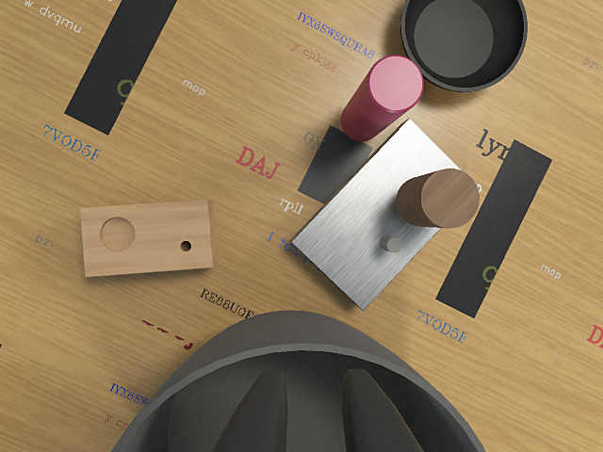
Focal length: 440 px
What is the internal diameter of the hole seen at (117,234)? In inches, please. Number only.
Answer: 0.8
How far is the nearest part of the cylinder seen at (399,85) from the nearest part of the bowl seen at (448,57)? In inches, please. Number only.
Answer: 1.1
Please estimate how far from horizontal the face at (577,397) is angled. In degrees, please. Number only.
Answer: 0
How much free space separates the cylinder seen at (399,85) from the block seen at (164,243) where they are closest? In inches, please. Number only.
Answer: 4.0
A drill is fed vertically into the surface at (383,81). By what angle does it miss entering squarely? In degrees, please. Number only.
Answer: 0
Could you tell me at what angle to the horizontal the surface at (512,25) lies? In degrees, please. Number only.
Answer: 57
